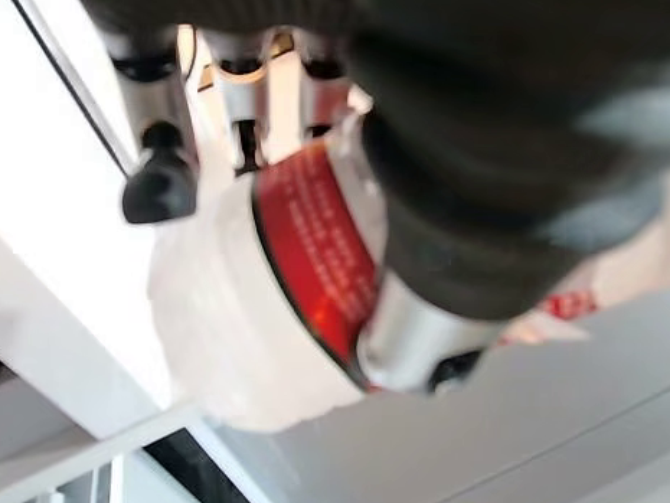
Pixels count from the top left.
Operator: how far away is point x=578, y=131 from the camera in this shot
A: 5.2 cm
B: 1.1 cm
C: 2.4 cm
Robot: A
Operator: how far away is point x=392, y=379 from the camera in this shot
A: 5.8 cm
B: 10.1 cm
Robot: B
Operator: how far away is point x=18, y=454 from the camera in this shot
A: 22.9 cm
B: 40.3 cm
Robot: A
Operator: how far away is point x=195, y=278 from the camera in this shot
A: 10.8 cm
B: 5.3 cm
Robot: A
Operator: how far away is point x=346, y=280 from the camera in this shot
A: 3.6 cm
B: 9.9 cm
C: 6.0 cm
Robot: B
Operator: how far away is point x=15, y=415 from the camera in this shot
A: 8.3 cm
B: 13.5 cm
C: 22.0 cm
Robot: C
Operator: Find the distance between point x=365, y=382 and the camera.
A: 11.0 cm
B: 21.9 cm
Robot: A
